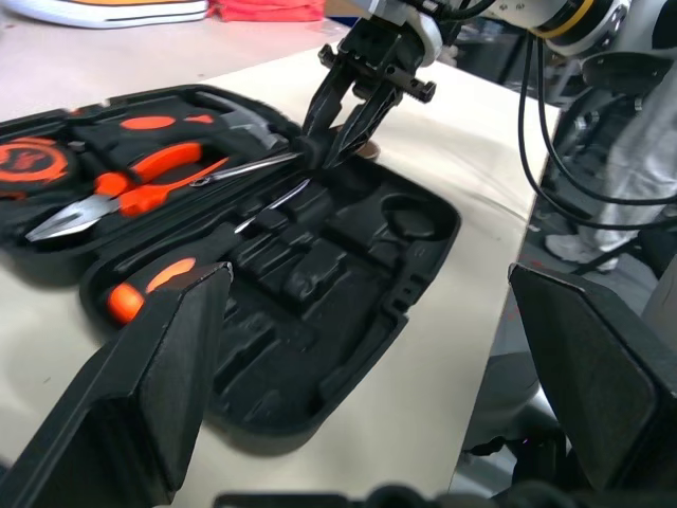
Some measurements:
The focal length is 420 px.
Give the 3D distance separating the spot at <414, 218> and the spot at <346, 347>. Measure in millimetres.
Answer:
approximately 139 mm
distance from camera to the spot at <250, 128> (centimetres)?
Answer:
approximately 35 cm
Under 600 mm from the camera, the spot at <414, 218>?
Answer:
yep
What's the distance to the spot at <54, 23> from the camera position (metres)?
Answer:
approximately 0.48 m
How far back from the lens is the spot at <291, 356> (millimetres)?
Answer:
approximately 203 mm
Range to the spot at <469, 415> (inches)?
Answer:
approximately 8 in
